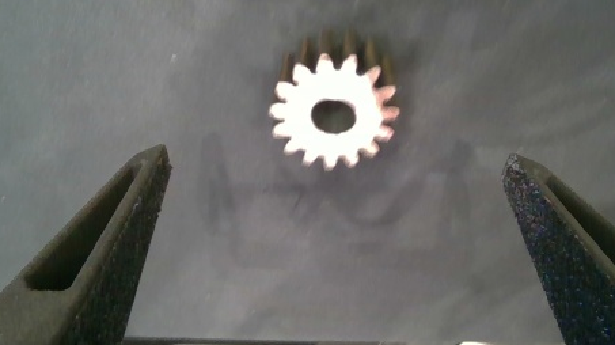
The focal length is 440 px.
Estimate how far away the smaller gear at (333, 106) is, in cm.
15.0
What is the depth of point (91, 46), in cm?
15.8
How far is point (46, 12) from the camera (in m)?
0.151
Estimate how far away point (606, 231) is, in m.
0.093
